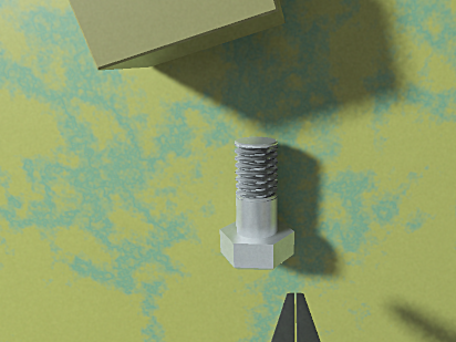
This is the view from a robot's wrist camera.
Estimate the left/right move needed to align the gripper with the bolt at (257, 210).
left 1.7 cm
How much does the wrist need to advance for the fingertips to be even with the bolt at (257, 210)?
A: 1.2 cm
B: 0.6 cm
C: 2.4 cm
C
Determine the vertical component, in the gripper camera image, of the bolt at (257, 210)'s offset from the gripper's pointing line.
A: up 3.0 cm
B: down 3.0 cm
A
